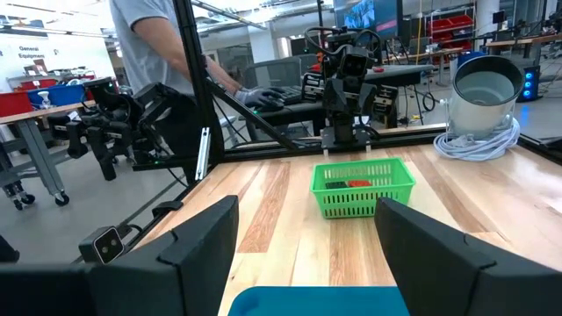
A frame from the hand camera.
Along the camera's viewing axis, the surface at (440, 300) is 3 inches out.
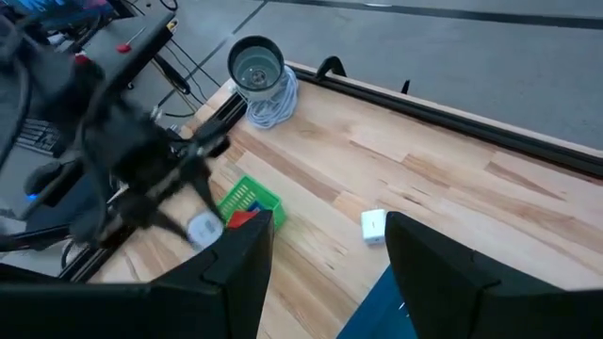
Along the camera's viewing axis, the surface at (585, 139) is 49 inches out.
